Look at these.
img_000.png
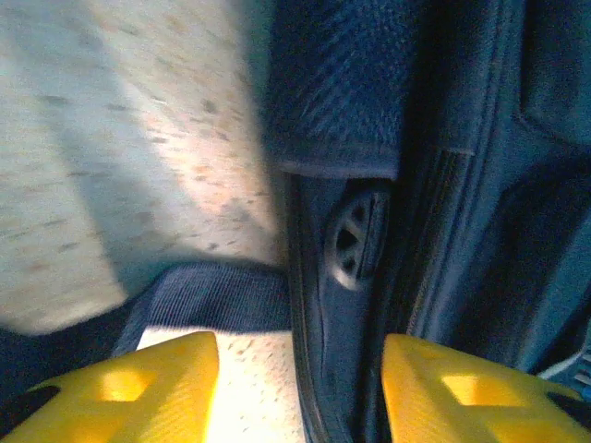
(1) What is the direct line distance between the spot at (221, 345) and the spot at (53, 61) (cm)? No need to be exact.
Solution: 10 cm
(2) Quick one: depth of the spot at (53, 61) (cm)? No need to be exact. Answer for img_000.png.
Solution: 8 cm
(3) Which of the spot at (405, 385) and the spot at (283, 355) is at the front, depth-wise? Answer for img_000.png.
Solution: the spot at (405, 385)
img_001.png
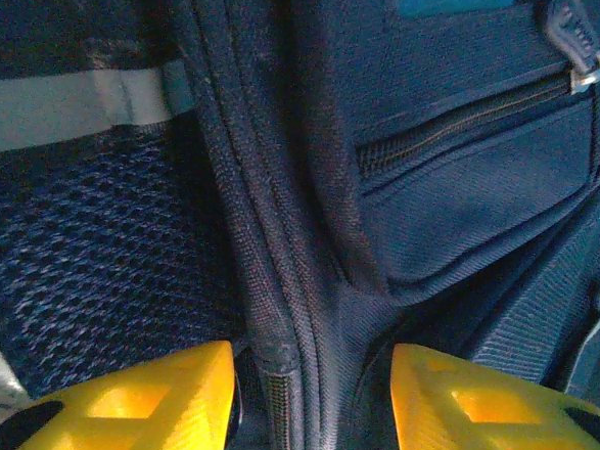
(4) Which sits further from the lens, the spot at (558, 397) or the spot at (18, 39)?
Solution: the spot at (18, 39)
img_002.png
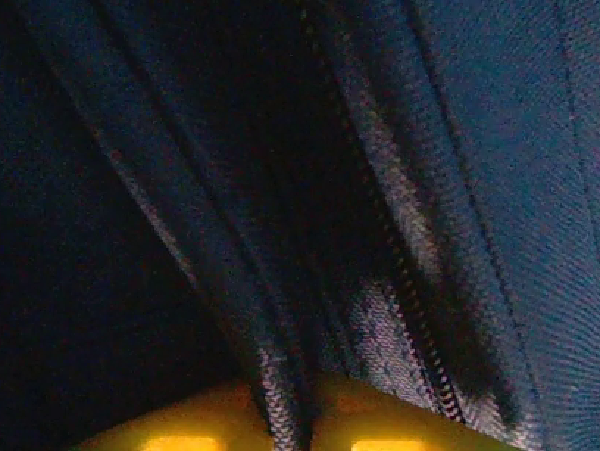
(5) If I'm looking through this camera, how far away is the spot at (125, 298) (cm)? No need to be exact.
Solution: 8 cm
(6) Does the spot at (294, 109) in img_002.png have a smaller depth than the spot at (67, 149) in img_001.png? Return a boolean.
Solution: true
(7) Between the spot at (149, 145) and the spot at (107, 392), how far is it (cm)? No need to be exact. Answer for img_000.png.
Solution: 6 cm
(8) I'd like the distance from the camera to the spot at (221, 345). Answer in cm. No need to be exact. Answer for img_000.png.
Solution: 13 cm
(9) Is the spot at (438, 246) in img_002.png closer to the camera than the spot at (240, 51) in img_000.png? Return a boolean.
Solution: true
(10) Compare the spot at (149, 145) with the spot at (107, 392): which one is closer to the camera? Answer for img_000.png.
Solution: the spot at (107, 392)
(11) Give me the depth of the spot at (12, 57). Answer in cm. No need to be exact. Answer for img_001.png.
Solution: 9 cm
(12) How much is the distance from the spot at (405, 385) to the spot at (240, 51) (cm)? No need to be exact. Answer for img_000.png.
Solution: 10 cm
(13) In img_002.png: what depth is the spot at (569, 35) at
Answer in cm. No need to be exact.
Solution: 8 cm
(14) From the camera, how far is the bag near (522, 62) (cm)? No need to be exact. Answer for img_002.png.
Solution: 8 cm
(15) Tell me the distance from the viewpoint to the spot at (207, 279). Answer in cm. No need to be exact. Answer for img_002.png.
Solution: 7 cm
